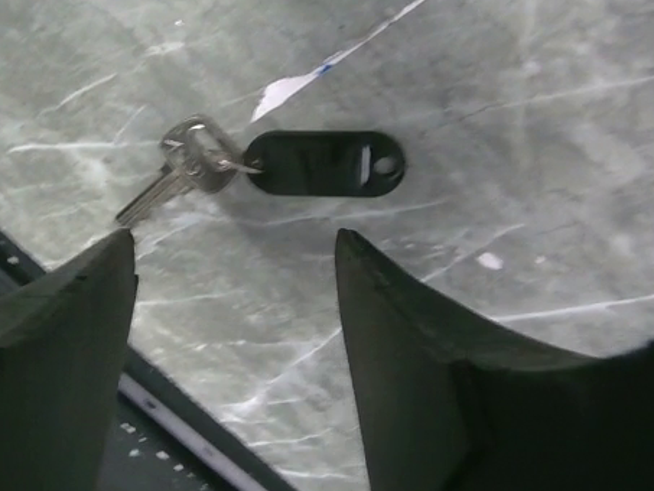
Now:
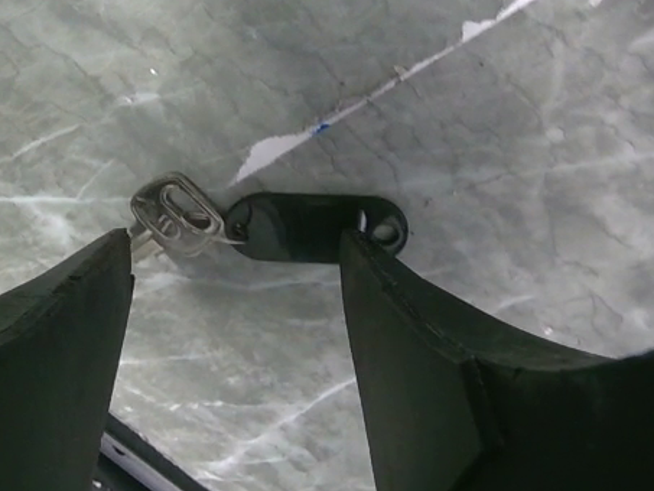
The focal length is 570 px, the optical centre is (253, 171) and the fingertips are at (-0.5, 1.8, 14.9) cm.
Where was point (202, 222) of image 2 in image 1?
[223, 161]
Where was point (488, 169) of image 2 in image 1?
[475, 102]
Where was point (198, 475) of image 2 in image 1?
[223, 418]
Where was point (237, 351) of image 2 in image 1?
[257, 288]
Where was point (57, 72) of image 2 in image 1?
[97, 27]
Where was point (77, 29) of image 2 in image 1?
out of view
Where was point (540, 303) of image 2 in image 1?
[531, 232]
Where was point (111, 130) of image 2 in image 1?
[144, 78]
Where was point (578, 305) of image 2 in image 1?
[566, 232]
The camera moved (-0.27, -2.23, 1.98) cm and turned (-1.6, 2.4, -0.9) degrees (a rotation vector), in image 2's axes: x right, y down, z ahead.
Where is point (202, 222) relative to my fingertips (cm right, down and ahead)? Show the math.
In image 1: (223, 161)
Lens distortion: small
Without the rotation = (223, 161) rotated by (1.6, -2.4, 0.9) degrees = (199, 144)
Parallax in y = 144 − 222 = -78 px
Pixels from centre = 144 − 171 = -27 px
Depth = (focal length × move down − pixels from centre × move ahead) ÷ parallax = (570 × (-2.23) − (-27) × 1.98) ÷ (-78) = (-1271.1 − (-53.46)) ÷ (-78) = -1217.64 ÷ (-78) = 15.6 cm
Right of the camera = (x − centre x) × depth ÷ focal length = (202 − 253) × 15.6 ÷ 570 = -1.4 cm
Down from the camera = (y − centre y) × depth ÷ focal length = (222 − 171) × 15.6 ÷ 570 = 1.4 cm
Offset = (right, down, depth) − fingertips = (-1.4, 1.4, 15.6) − (-0.5, 1.8, 14.9) = (-0.9, -0.4, 0.7) cm
Between the fingers? maybe
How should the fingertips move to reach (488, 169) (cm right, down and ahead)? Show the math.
In image 1: (475, 102)
Lens distortion: small
Without the rotation = (475, 102) rotated by (1.6, -2.4, 0.9) degrees = (450, 90)
Parallax in y = 90 − 169 = -79 px
Pixels from centre = 90 − 171 = -81 px
Depth = (focal length × move down − pixels from centre × move ahead) ÷ parallax = (570 × (-2.23) − (-81) × 1.98) ÷ (-79) = (-1271.1 − (-160.38)) ÷ (-79) = -1110.72 ÷ (-79) = 14.1 cm
Right of the camera = (x − centre x) × depth ÷ focal length = (488 − 253) × 14.1 ÷ 570 = 5.8 cm
Down from the camera = (y − centre y) × depth ÷ focal length = (169 − 171) × 14.1 ÷ 570 = 0.0 cm
Offset = (right, down, depth) − fingertips = (5.8, 0.0, 14.1) − (-0.5, 1.8, 14.9) = (6.3, -1.8, -0.8) cm
Between the fingers? no
